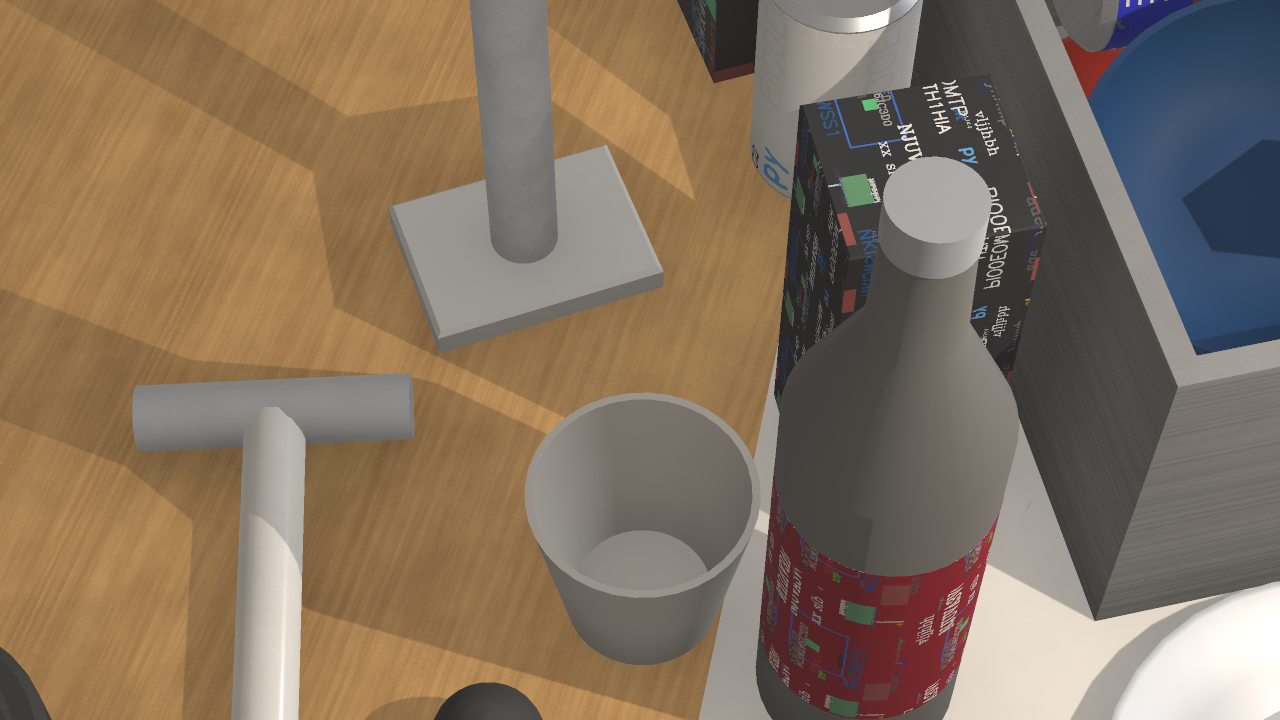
<question>Can you tell if the bottle at (889, 474) is more than 40 centimeters away from the camera? (Y/N)</question>
<answer>Y</answer>
<question>closer one? the spot at pixel (235, 708) / the spot at pixel (170, 17)</question>
<answer>The spot at pixel (235, 708)</answer>
<question>How far does the hammer at (271, 496) lie from the point of view of this shot? Round it.</question>
<answer>About 92 centimeters</answer>
<question>how much deeper in the frame is the cup at (642, 521) than the spot at pixel (1131, 245)
Round it.</question>
<answer>About 13 centimeters</answer>
<question>Next, the distance between the bottle at (889, 474) and the hammer at (271, 496). Round it.</question>
<answer>About 30 centimeters</answer>
<question>What depth does the camera see the spot at pixel (1113, 152) at? Round it.</question>
<answer>About 94 centimeters</answer>
<question>Estimate how far the cup at (642, 521) lies from the spot at pixel (1166, 493) in the physical scene. Round it.</question>
<answer>About 21 centimeters</answer>
<question>What's the camera depth reading for the spot at pixel (310, 438)? Round it.</question>
<answer>About 95 centimeters</answer>
